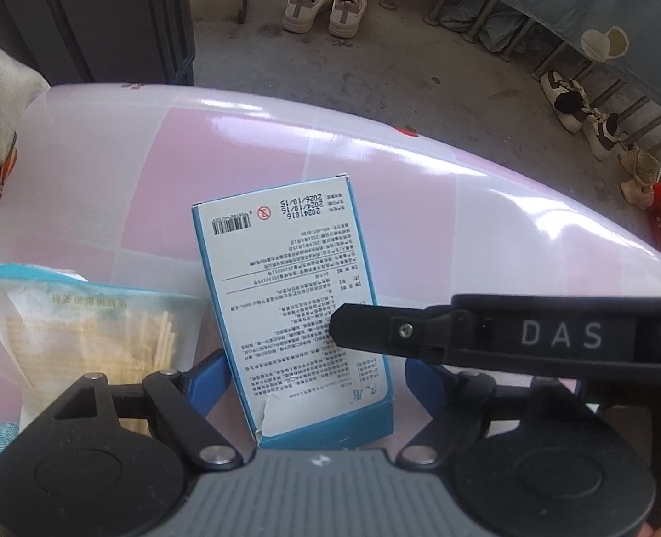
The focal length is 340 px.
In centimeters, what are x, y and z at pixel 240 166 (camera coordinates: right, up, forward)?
(-5.2, 6.0, 18.9)

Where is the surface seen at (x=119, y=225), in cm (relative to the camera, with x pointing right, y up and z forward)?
(-12.2, 2.5, 16.9)

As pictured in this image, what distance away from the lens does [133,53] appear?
0.330 m

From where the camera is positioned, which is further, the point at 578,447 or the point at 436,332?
the point at 436,332

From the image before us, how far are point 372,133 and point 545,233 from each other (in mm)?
147

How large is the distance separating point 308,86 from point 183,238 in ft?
2.144

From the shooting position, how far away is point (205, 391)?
0.107 metres

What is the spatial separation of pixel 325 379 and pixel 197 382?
2.03 inches

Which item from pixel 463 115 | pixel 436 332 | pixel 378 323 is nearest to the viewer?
pixel 436 332

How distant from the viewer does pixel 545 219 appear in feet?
0.719

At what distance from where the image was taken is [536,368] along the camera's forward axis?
6.4 cm

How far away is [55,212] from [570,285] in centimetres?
36.5

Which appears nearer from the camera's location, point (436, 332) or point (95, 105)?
point (436, 332)

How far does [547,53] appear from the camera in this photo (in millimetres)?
821

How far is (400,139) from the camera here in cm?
21.6

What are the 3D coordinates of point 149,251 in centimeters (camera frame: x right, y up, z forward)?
(-10.0, 1.0, 17.0)

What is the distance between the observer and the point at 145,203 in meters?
0.175

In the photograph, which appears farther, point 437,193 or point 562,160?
point 562,160

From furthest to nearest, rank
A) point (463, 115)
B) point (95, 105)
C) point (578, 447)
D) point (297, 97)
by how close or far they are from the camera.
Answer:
point (463, 115) > point (297, 97) > point (95, 105) > point (578, 447)

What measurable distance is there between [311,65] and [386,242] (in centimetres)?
70.0

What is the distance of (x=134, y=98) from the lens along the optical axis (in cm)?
19.1

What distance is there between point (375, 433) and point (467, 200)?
0.506 ft

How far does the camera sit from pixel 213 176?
185 mm
